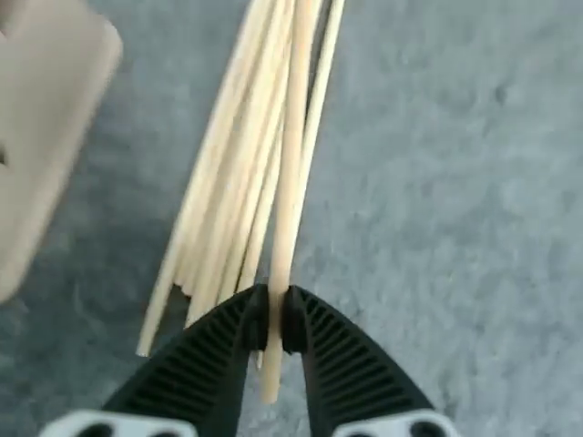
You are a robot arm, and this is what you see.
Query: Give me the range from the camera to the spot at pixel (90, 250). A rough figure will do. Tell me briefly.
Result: I'd estimate 171 millimeters.
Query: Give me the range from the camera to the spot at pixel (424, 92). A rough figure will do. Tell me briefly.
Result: I'd estimate 188 millimeters.
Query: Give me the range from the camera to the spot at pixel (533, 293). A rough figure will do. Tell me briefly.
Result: I'd estimate 164 millimeters.
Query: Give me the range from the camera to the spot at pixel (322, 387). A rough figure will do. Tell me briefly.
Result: I'd estimate 87 millimeters.
